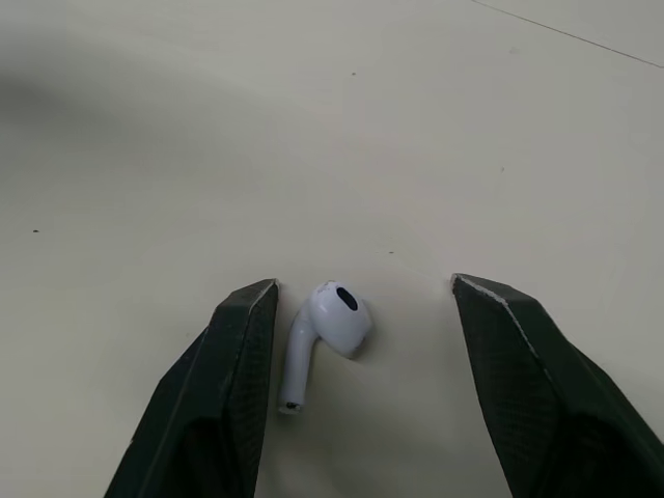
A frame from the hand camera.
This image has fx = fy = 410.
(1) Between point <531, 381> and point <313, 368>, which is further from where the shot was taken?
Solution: Point <313, 368>.
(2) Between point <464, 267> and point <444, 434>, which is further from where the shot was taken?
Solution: Point <464, 267>.
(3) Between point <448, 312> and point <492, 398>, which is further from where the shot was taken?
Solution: Point <448, 312>.
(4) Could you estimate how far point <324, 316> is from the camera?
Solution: 9.2 centimeters.
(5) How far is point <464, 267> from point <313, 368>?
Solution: 4.8 centimeters.
